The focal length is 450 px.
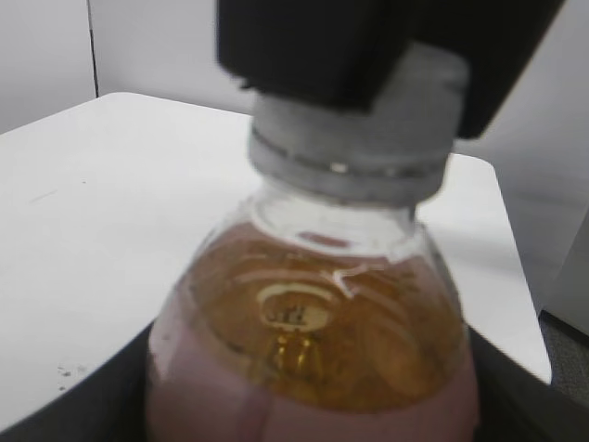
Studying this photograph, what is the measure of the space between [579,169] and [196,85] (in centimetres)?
53.8

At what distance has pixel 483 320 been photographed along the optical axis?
12.86 inches

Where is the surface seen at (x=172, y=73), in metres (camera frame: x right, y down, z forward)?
(-0.181, -0.219, 0.675)

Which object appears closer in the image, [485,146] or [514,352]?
[514,352]

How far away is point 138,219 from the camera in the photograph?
1.285 ft

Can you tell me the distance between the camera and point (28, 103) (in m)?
0.634

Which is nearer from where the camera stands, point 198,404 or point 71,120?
point 198,404

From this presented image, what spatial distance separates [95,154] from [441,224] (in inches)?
14.58

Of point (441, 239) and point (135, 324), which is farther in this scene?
point (441, 239)

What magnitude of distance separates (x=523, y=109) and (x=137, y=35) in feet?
1.770

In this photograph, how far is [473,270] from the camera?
38.1 centimetres

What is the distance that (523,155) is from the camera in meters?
0.604

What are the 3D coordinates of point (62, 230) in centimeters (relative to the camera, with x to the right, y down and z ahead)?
(-18.3, 0.8, 36.5)

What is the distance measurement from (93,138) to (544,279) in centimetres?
64.6

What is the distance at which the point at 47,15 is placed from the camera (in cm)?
61.1

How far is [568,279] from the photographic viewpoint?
1074mm

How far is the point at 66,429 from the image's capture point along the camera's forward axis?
0.064 metres
